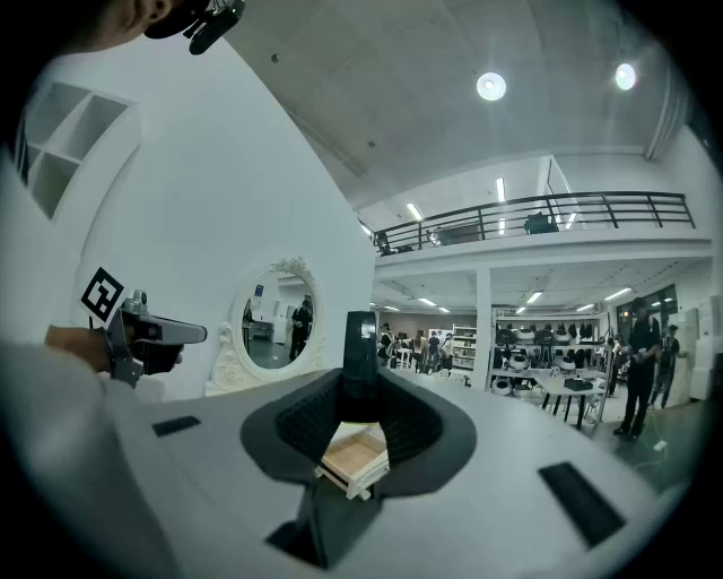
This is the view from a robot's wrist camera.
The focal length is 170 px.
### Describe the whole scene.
A wide-angle camera looks over a gripper into a bright, high-ceilinged room with white walls. An ornate white oval mirror stands on the left, near a hand holding a device with a black and white square marker. On the right, people stand near tables and racks beneath a balcony with a dark railing.

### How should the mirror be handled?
Hold it gently by its frame with steady support, and avoid pressing on the glass.

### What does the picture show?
A fisheye view past a dark gripper shows a large white room with an ornate mirror, a balcony and several people in the background.

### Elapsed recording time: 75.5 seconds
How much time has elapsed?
75.5 seconds

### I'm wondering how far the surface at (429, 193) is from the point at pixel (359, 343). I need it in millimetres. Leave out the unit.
5388

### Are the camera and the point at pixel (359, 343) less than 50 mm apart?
No

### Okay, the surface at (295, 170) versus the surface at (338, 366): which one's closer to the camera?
surface at (295, 170)

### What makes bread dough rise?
Gas produced by yeast

